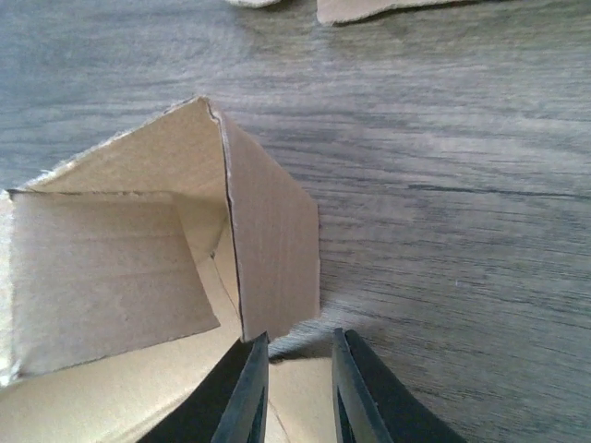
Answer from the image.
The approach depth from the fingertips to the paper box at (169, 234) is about 28 millimeters.
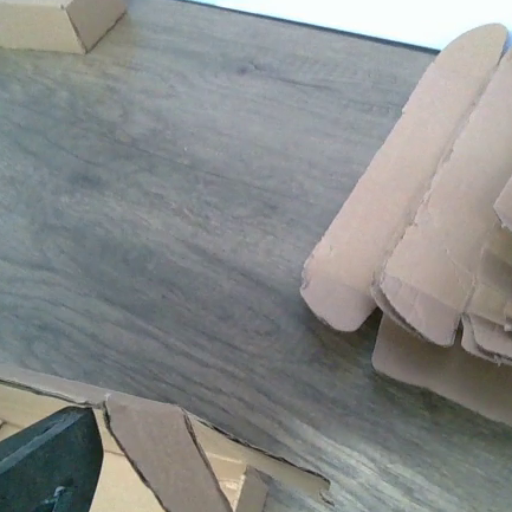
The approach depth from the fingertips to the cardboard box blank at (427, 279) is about 197 millimeters.
